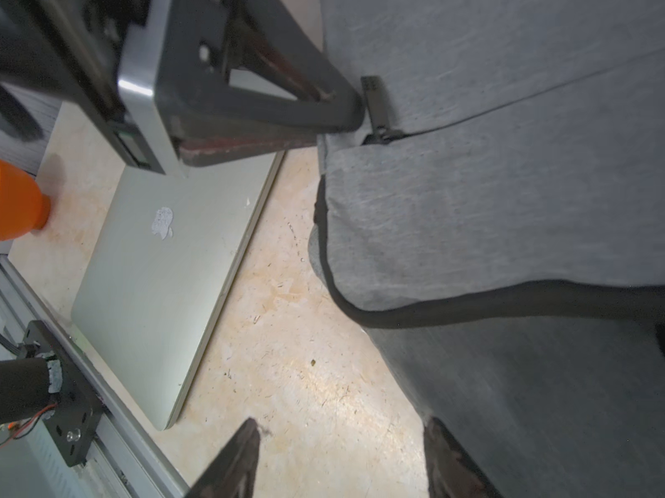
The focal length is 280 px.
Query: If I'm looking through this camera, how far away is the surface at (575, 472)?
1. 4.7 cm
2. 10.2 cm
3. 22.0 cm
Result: 2. 10.2 cm
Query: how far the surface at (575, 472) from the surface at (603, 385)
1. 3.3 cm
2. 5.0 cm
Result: 1. 3.3 cm
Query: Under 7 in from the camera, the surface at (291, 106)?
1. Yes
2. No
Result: 1. Yes
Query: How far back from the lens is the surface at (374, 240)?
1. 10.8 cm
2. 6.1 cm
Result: 1. 10.8 cm
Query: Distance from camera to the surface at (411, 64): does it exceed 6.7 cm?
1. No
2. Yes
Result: 2. Yes
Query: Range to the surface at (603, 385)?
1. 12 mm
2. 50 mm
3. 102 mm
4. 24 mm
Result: 3. 102 mm
